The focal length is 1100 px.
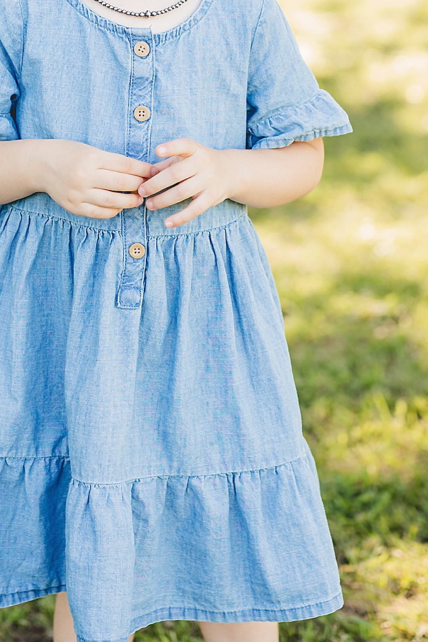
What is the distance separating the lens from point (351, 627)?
7.45 feet

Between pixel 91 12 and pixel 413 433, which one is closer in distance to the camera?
pixel 91 12

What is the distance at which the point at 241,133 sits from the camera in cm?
170

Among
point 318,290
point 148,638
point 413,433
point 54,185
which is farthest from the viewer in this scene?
point 318,290

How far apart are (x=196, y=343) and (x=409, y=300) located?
199 centimetres

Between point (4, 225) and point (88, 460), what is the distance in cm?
37

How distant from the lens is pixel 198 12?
1613mm

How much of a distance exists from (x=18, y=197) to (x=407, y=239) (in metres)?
2.52

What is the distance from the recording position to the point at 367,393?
300 centimetres

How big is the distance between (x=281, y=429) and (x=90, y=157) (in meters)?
0.52

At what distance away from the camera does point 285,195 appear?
1.72 m

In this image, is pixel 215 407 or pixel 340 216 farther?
pixel 340 216

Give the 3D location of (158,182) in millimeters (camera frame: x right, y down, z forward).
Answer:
(-76, -190, 1498)

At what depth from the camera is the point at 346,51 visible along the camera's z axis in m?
6.25

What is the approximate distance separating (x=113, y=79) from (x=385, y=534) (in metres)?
1.35

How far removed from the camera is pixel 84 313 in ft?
5.25

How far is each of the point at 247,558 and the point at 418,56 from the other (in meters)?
4.87

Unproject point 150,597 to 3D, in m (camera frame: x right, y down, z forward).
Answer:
(-0.10, 0.42, 1.74)

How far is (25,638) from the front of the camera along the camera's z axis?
89.9 inches

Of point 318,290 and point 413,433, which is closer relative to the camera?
point 413,433

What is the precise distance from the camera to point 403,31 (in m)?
6.64

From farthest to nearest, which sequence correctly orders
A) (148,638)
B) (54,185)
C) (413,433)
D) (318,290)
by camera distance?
(318,290) → (413,433) → (148,638) → (54,185)

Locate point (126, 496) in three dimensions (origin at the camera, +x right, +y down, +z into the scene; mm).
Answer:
(-128, 254, 1637)
